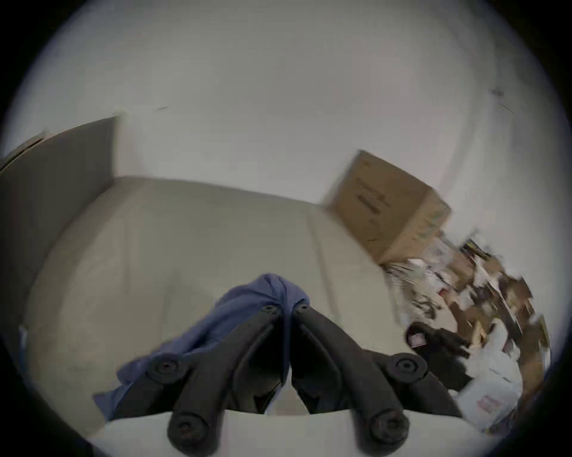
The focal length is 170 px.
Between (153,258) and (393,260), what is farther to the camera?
(393,260)

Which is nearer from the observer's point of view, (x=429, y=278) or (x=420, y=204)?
(x=420, y=204)

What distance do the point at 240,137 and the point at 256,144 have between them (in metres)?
0.099

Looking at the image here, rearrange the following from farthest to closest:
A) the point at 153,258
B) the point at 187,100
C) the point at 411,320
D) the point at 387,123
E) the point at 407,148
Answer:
1. the point at 407,148
2. the point at 387,123
3. the point at 187,100
4. the point at 411,320
5. the point at 153,258

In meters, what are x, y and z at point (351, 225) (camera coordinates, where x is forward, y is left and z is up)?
(1.037, -0.421, 0.028)

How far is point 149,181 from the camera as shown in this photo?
2.302 feet

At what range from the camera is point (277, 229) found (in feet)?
2.493

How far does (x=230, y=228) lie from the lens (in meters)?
0.646

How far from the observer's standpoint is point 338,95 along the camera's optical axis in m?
0.760

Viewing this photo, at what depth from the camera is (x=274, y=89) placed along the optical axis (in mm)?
678

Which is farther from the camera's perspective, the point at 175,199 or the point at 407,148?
the point at 407,148

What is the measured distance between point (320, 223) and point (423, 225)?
0.611 m

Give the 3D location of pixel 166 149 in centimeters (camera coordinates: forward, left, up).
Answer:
(69.6, 64.6, 42.9)

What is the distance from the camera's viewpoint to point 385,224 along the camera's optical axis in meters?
0.810

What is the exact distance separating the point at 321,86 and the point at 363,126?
0.392 m

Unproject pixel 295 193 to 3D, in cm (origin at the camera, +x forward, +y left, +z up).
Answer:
(110.9, -6.2, 24.1)

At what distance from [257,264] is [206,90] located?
0.858 meters

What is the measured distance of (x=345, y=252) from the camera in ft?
2.651

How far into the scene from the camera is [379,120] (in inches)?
35.30

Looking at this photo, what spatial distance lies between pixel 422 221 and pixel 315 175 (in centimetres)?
71.6

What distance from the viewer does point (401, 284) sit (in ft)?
2.222

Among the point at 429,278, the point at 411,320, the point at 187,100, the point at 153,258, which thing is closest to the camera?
the point at 153,258

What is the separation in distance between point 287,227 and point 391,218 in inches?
21.51
